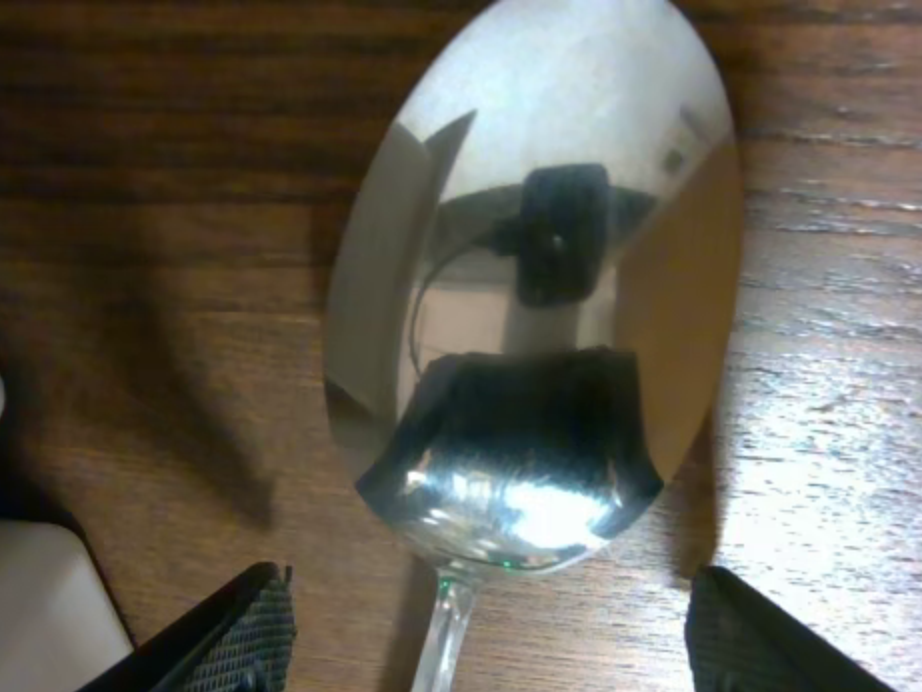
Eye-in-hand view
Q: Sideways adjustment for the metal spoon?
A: 6 mm to the right
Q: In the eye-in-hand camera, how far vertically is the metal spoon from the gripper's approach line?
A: 50 mm up
